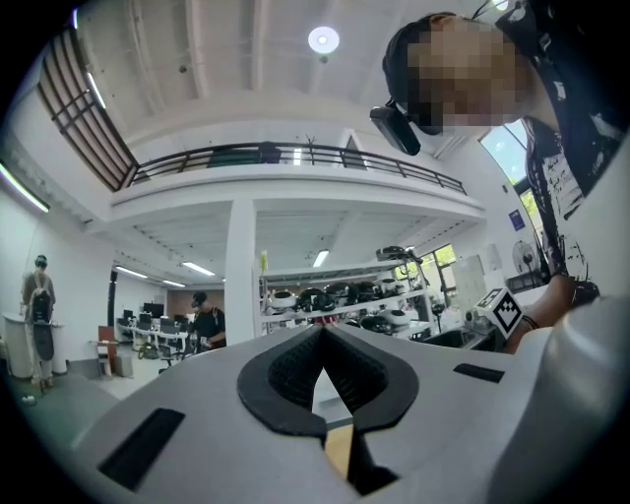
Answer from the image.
Estimate depth: point (353, 151). A rough figure will do. Tell me briefly.

Estimated at 2.4m.

Estimate depth: point (347, 123). A rough figure will do. Tell me briefly.

Estimated at 3.0m.

Estimate depth: point (228, 194). A rough figure will do. Tell me briefly.

Estimated at 1.5m.

Estimate depth: point (286, 209). A rough figure will do. Tell me briefly.

Estimated at 1.7m.

Estimate depth: point (428, 173). A rough figure will do. Tell me briefly.

Estimated at 2.9m.

